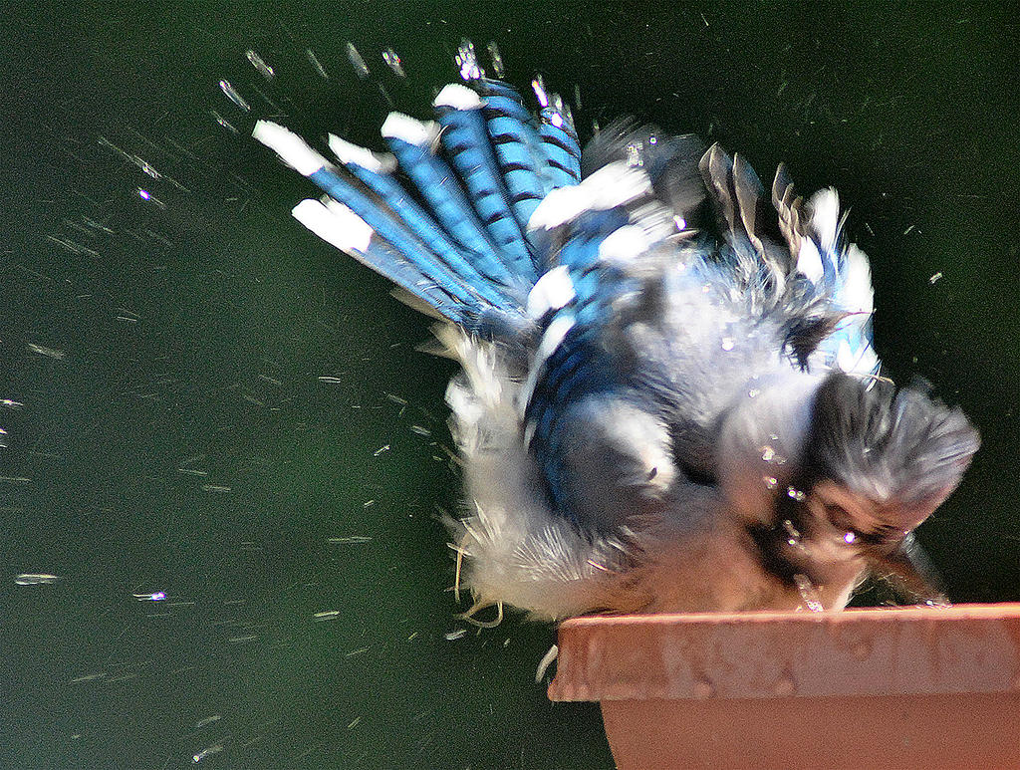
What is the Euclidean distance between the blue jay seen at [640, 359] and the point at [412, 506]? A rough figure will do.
Approximately 0.17 meters
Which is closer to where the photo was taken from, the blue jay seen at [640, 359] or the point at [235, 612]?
The blue jay seen at [640, 359]
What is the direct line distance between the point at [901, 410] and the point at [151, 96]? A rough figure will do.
Approximately 0.35 meters
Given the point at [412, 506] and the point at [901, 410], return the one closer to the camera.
The point at [901, 410]
